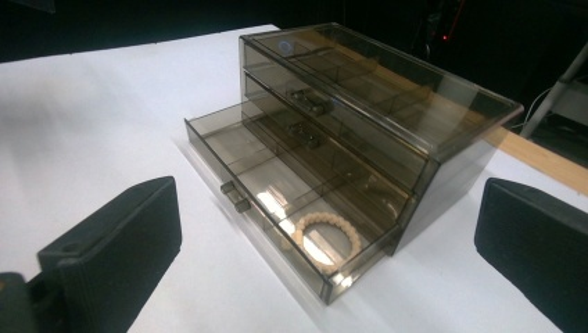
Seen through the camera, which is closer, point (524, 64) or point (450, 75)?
point (450, 75)

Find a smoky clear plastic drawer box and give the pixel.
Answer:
(375, 104)

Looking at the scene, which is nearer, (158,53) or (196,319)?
(196,319)

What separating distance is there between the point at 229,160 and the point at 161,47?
1.113 ft

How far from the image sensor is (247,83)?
329 millimetres

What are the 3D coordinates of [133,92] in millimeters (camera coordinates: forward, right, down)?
(408, -218, -101)

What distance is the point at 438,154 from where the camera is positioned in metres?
0.181

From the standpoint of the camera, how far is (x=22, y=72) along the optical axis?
421mm

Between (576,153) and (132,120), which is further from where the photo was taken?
(576,153)

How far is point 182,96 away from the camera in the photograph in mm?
413

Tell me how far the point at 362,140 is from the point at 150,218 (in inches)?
6.91

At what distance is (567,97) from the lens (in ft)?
4.052

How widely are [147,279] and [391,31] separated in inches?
64.41

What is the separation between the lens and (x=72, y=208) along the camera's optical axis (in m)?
0.255

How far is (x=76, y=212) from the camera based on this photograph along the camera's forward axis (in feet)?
0.828

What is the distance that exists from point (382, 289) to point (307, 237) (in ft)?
0.226

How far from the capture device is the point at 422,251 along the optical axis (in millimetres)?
253

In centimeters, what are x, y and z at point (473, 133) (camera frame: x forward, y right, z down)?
(20.3, 12.2, -2.2)

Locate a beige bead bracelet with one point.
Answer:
(326, 235)
